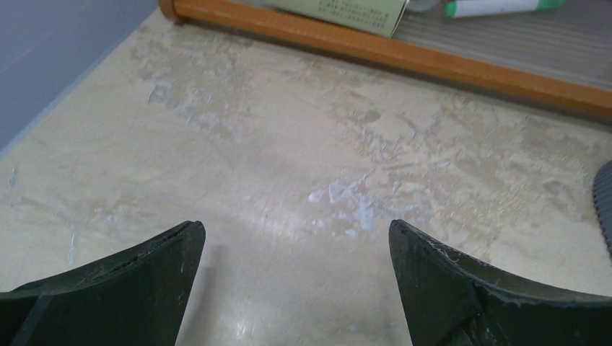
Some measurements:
Query: depth of the surface at (x=40, y=55) relative to the surface at (x=53, y=255), how much more
Measure in centimeters. Roughly is fine. Leave out the unit.
Result: 7
Query: Find how much deeper the surface at (x=556, y=129) is than the surface at (x=481, y=300) in this image. Measure in centimeters. Roughly is fine. Leave out the unit.
Result: 18
Query: How far does the camera sit from the surface at (x=391, y=68) in centimeters? Roughly is fine. Leave out the unit.
Result: 26
Query: camera to the surface at (x=299, y=179) distance pls
Measure in centimeters. Roughly is fine. Leave out the unit.
Result: 20
Query: Estimate the distance between the camera and the surface at (x=53, y=207). Measure in centimeters. Roughly is fine. Leave out the unit.
Result: 18
Query: The surface at (x=53, y=207) is how far from the surface at (x=299, y=179) in centimeters? Roughly is fine. Leave out the unit.
Result: 15
